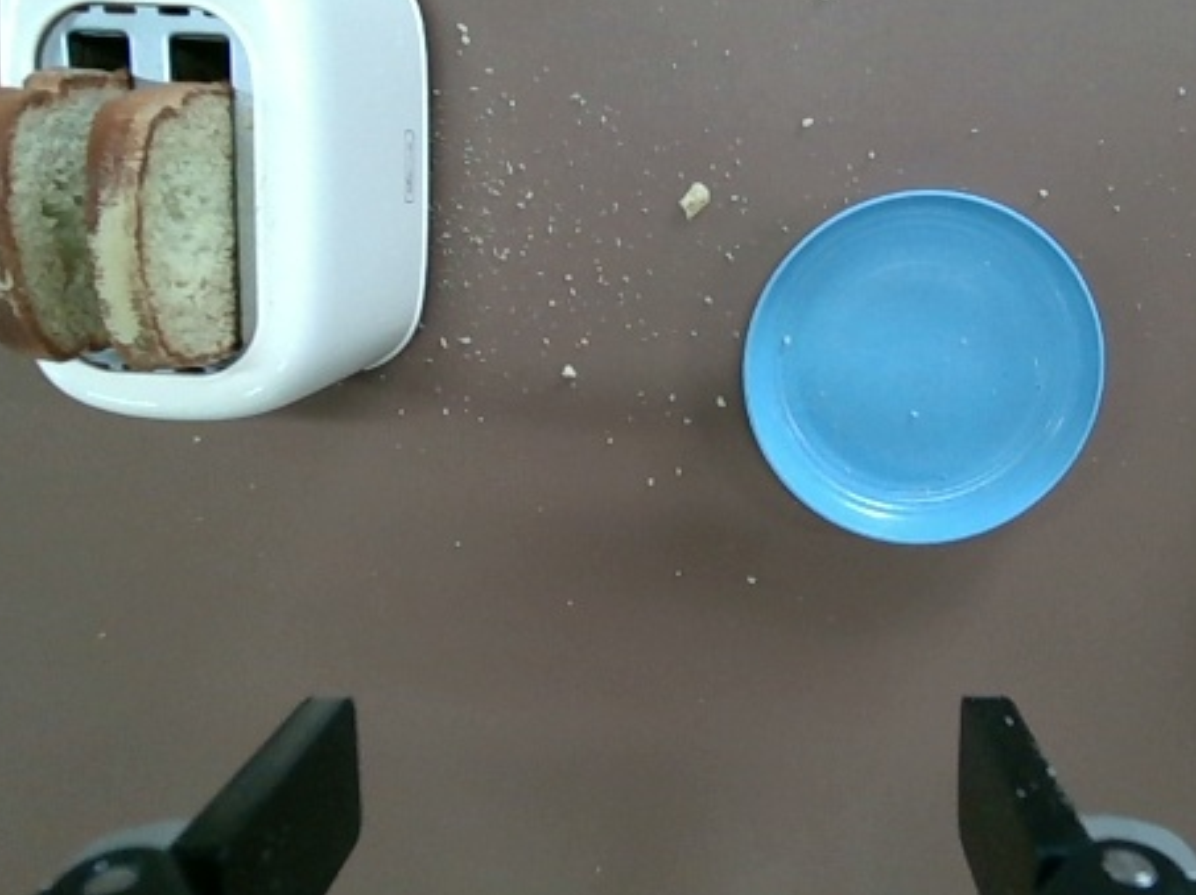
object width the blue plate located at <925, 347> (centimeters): 19.5
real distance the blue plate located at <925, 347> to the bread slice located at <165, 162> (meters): 0.385
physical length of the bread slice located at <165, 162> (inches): 4.1
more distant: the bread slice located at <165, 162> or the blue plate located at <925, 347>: blue plate
